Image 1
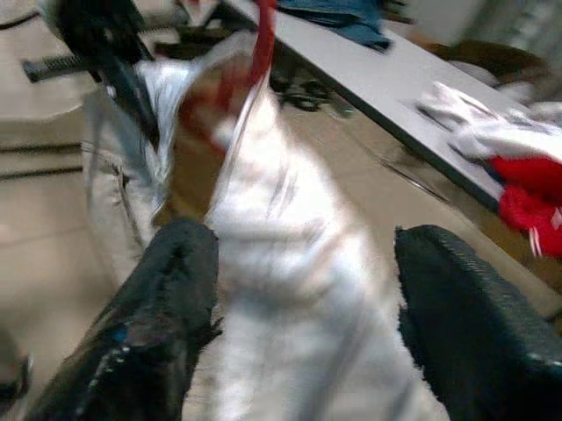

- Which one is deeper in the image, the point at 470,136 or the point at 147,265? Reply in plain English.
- It would be the point at 470,136.
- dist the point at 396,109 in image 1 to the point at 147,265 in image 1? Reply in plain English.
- roughly 24.2 in
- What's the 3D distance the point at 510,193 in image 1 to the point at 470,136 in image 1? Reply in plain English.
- Around 4.6 in, point to point.
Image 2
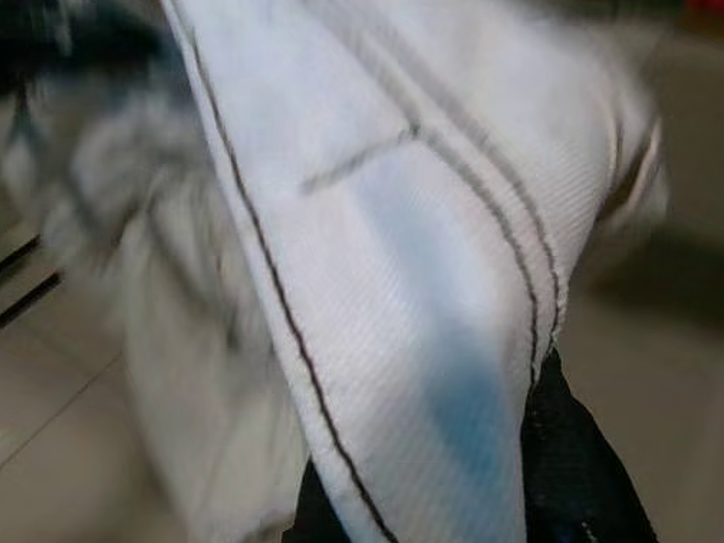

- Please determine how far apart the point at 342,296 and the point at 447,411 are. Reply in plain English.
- Best guess: 0.7 in.
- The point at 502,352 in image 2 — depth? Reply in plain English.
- 2.4 in.
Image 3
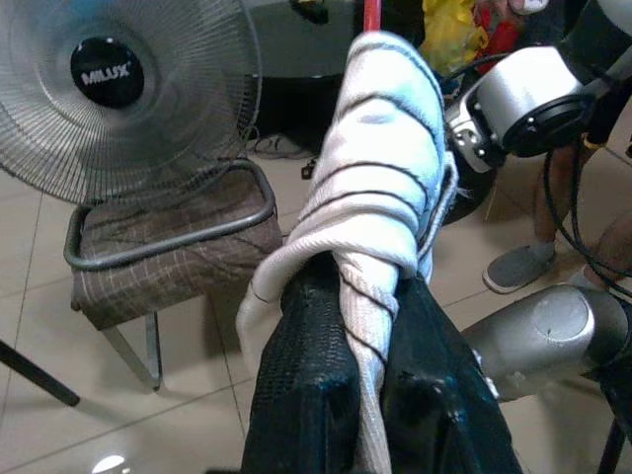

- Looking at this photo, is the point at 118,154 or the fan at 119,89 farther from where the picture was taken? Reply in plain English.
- The point at 118,154 is more distant.
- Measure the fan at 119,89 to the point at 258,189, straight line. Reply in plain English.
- 14.4 in or so.
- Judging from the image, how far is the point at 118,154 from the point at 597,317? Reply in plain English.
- Straight line: 29.6 in.
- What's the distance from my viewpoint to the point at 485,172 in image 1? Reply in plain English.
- The depth is 20.1 in.
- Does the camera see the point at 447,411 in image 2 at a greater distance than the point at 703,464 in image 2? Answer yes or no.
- no
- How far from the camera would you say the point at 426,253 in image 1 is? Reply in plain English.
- Depth: 3.5 in.
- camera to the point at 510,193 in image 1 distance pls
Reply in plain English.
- The depth is 18.6 in.
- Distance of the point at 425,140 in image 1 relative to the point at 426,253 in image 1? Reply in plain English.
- They're about 20.0 in apart.
